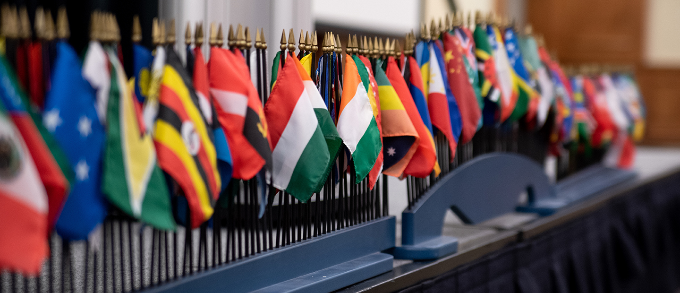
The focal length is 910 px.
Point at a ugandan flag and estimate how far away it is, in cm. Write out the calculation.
Location: (186, 142)
Opposite edges: (168, 51), (204, 221)
Size in pixels = sqrt((204 - 168)^2 + (221 - 51)^2) = 174 px
Actual size ≈ 15.5 cm
Distance = focal length * actual size / size in pixels = 910 * 15.5 / 174 = 81.1 cm
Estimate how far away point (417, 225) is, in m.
1.17
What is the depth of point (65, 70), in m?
0.72
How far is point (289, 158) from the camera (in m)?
0.93
